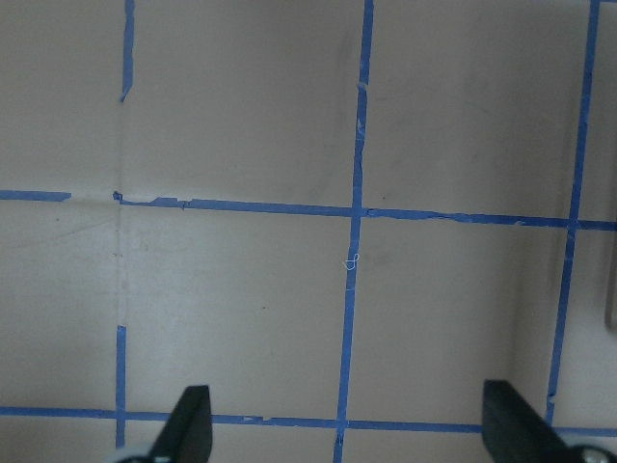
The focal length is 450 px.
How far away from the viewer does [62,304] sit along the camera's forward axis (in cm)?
47.8

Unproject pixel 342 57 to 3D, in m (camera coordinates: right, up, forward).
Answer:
(0.029, 0.177, 0.462)

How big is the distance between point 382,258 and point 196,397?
1.208ft

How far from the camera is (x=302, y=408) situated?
19.66 inches

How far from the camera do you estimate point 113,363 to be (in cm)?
48.7

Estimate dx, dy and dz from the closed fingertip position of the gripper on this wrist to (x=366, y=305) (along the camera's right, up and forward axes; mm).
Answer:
(47, -24, 330)

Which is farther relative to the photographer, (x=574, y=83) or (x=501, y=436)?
(x=574, y=83)

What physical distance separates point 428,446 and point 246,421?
0.210 metres

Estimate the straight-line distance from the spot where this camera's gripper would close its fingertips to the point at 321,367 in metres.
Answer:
0.348

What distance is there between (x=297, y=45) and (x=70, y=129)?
250mm

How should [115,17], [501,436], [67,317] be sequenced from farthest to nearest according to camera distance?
[67,317] > [115,17] > [501,436]

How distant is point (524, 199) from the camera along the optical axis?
19.03 inches

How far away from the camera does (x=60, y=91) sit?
45.6 cm

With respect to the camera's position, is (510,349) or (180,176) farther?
(510,349)

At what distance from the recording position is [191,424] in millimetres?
122

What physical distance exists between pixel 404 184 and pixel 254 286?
19.5 cm

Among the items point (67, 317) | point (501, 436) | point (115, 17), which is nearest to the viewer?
point (501, 436)

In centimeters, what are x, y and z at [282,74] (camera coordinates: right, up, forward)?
(-3.3, 15.9, 46.2)

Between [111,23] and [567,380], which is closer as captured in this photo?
[111,23]

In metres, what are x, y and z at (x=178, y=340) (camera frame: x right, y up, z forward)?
(-0.148, -0.123, 0.487)

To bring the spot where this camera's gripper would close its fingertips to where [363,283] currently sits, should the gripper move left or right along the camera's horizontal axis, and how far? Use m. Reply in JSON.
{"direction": "right", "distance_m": 0.043}

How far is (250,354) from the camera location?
49.1 centimetres

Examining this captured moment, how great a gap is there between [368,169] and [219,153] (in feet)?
0.520

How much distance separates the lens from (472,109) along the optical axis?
47.2 centimetres

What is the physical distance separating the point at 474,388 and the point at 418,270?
15.1 cm

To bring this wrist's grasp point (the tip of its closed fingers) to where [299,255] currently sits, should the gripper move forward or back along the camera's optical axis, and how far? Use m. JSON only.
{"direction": "forward", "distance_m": 0.322}

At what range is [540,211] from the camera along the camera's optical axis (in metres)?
0.485
